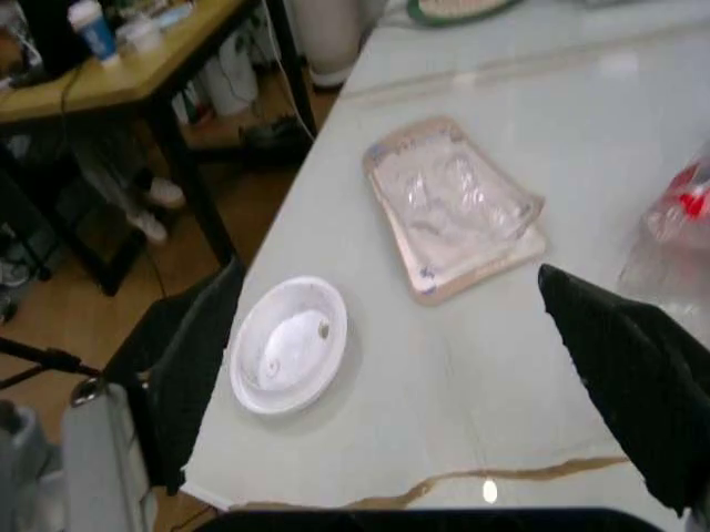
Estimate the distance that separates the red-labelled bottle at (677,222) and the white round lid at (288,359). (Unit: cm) 28.2 centimeters
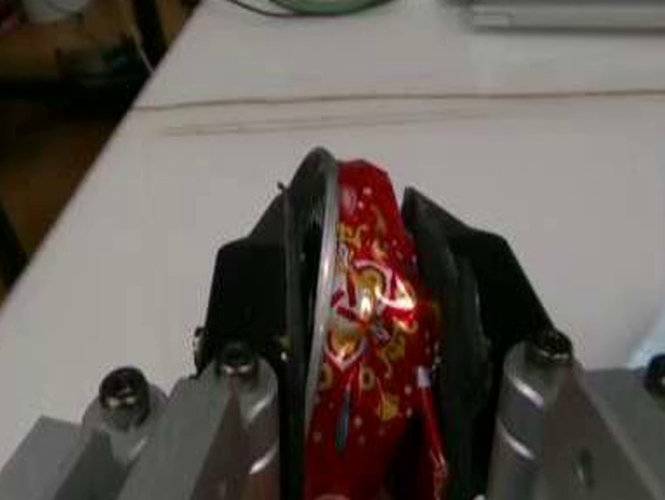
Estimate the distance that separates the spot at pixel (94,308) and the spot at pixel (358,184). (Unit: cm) 32.7 centimeters
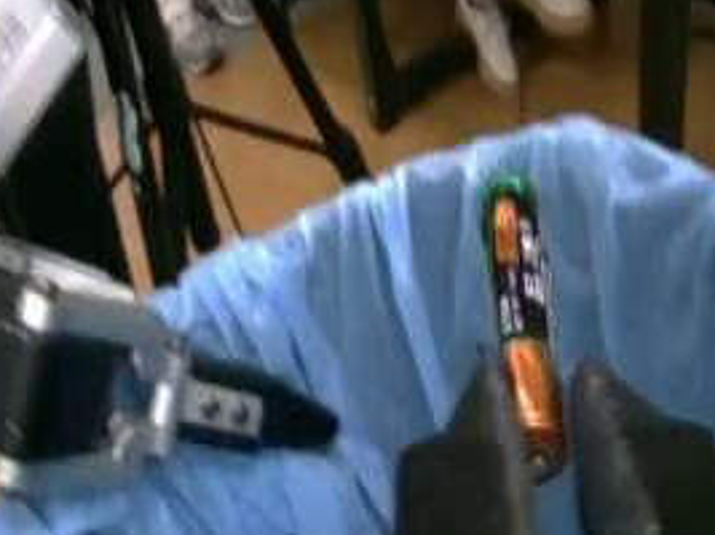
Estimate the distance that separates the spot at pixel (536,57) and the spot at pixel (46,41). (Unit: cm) 205.7 centimeters
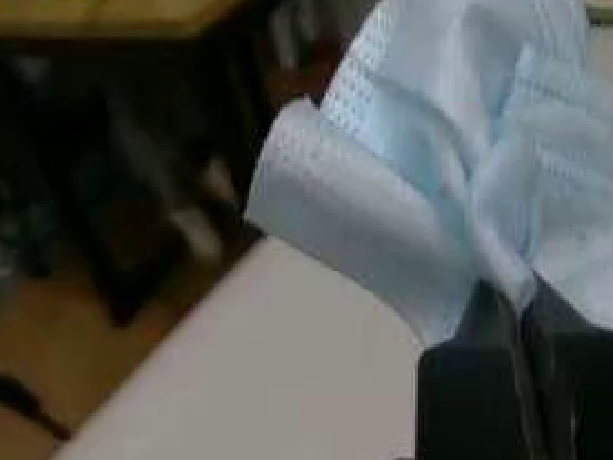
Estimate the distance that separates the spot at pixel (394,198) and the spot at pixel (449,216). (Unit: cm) 1.2 centimeters
